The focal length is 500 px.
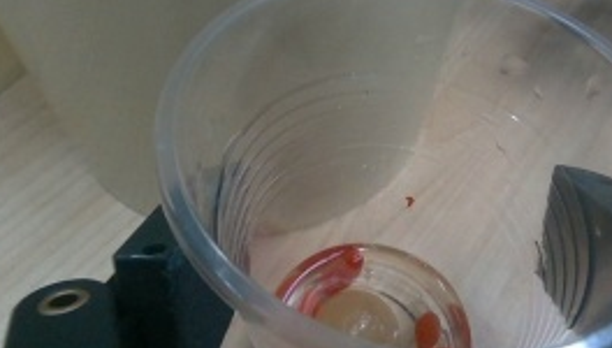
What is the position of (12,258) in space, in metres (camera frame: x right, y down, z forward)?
(-0.088, 0.026, 0.159)

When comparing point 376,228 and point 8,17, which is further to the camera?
point 376,228

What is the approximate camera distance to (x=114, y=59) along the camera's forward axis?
115 mm

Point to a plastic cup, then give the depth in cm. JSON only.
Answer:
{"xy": [427, 207], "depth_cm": 15.7}

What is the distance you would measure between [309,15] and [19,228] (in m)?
0.12

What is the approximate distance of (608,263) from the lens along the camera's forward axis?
0.08 metres

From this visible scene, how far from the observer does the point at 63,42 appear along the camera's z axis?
4.65 inches

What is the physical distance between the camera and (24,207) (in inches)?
6.70

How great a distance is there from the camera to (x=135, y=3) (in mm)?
101

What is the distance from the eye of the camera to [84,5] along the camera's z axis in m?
0.10

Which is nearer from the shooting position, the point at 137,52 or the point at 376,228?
the point at 137,52

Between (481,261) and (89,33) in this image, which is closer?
(89,33)

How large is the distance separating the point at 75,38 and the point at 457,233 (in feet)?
0.37

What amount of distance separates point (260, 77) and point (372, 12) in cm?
2.5

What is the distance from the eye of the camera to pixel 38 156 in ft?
0.60

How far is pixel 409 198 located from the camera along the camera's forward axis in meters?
0.16

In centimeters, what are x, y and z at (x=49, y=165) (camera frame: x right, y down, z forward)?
(-8.7, -0.3, 18.1)
